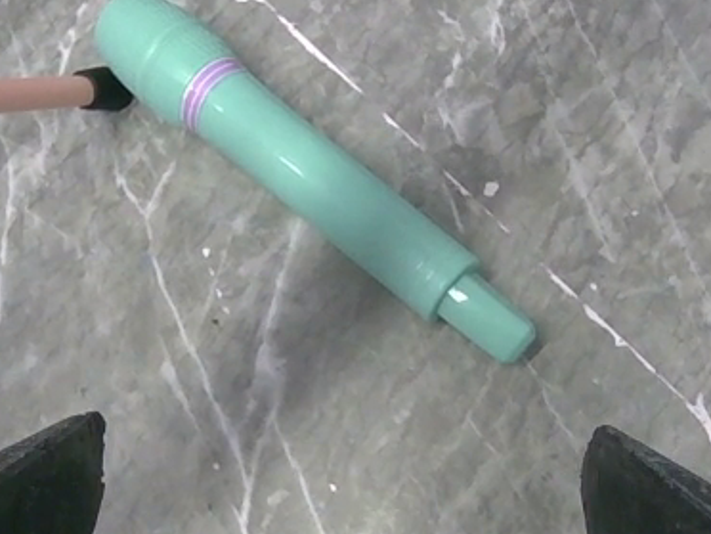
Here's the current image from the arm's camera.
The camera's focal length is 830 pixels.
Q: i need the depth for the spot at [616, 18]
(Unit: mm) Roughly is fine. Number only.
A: 377
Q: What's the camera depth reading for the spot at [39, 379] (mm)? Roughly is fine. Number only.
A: 365
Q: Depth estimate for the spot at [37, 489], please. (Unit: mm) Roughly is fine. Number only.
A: 119
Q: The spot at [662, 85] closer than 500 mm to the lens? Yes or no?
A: Yes
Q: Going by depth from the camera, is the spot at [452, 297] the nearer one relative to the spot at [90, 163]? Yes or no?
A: Yes
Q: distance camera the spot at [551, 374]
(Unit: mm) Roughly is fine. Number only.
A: 326
